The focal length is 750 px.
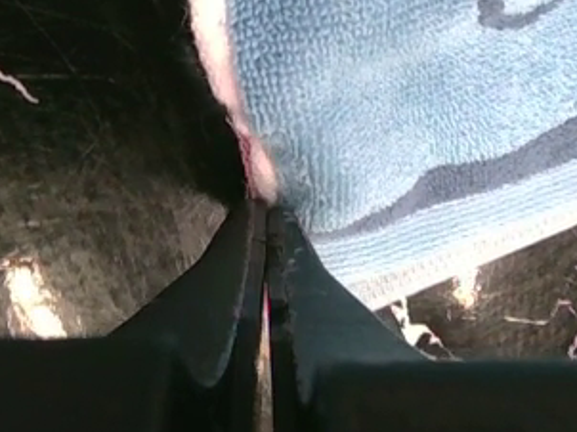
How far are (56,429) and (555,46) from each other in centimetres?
13.5

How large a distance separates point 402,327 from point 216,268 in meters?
0.105

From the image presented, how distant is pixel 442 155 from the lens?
0.496 feet

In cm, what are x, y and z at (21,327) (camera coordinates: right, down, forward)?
(-5.5, 2.3, 15.7)

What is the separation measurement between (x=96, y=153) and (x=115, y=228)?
0.018 metres

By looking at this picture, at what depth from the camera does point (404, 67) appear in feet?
0.438

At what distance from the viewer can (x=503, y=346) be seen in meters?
0.224

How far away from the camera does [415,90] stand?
138 mm

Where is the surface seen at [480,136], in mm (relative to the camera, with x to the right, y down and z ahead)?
(39, -16, 152)

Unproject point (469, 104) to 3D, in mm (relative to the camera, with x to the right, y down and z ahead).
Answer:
(36, -22, 146)

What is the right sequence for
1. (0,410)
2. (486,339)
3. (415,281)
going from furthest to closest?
(486,339) → (415,281) → (0,410)

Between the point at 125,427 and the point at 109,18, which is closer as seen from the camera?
the point at 125,427

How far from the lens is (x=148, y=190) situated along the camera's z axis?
146mm

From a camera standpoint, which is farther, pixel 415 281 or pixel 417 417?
pixel 415 281

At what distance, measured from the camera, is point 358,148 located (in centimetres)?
13.9

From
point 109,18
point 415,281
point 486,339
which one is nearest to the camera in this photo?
point 109,18

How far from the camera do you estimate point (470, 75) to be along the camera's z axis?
14.2 centimetres

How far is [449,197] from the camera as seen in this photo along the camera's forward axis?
6.25 inches

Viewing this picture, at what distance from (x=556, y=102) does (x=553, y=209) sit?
1.14 inches

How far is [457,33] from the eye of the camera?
0.134 m

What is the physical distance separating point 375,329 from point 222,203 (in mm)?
73

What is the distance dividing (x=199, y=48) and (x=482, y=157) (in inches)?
2.65
